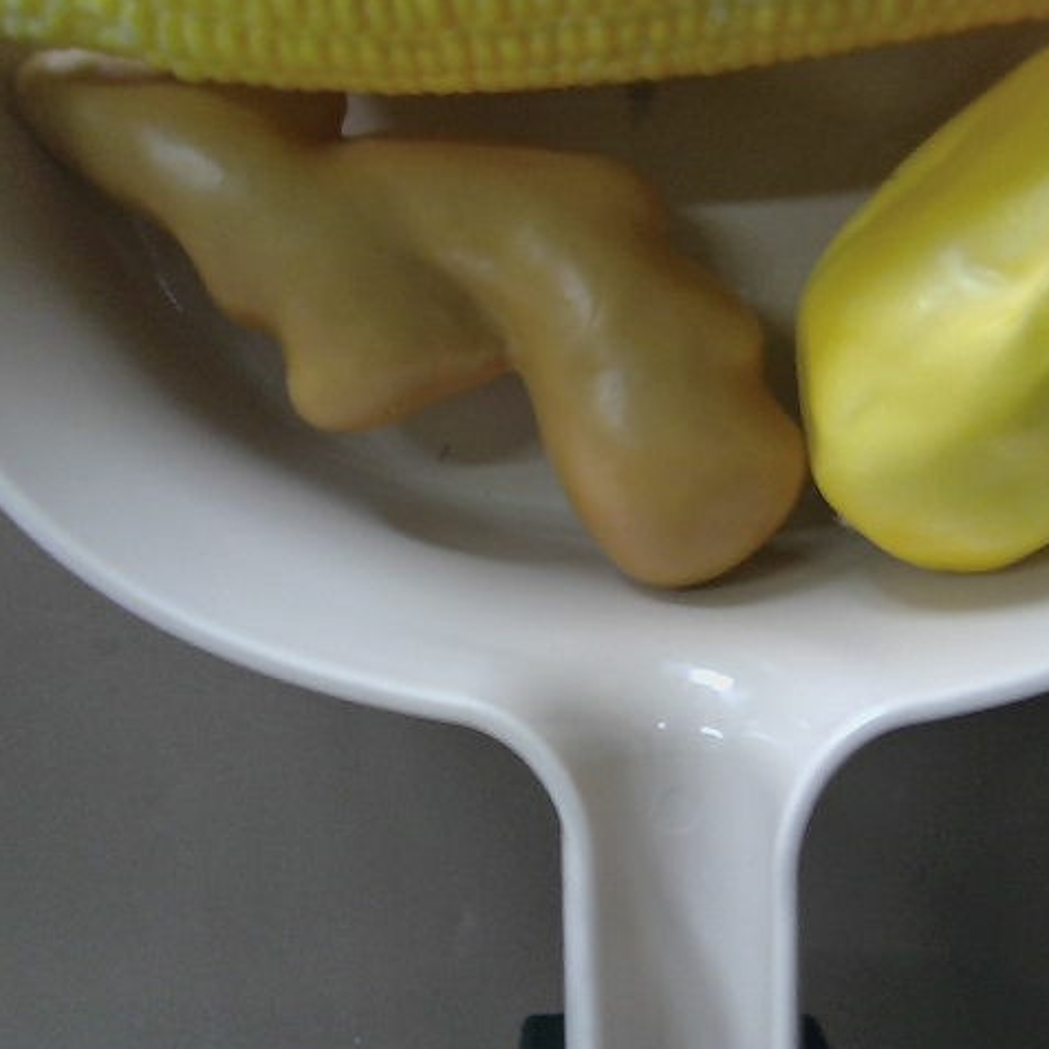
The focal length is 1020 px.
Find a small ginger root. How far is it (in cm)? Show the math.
Location: (411, 272)
Opposite edges: (18, 80), (803, 456)
Apparent span = √((803 − 18)² + (456 − 80)²) = 870 px
Physical span ≈ 13.5 cm
Distance from the camera = focal length × physical span ÷ apparent span = 1020 × 13.5 ÷ 870 = 15.8 cm
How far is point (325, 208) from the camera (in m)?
0.154
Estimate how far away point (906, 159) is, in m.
0.177
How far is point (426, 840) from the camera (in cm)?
21.0
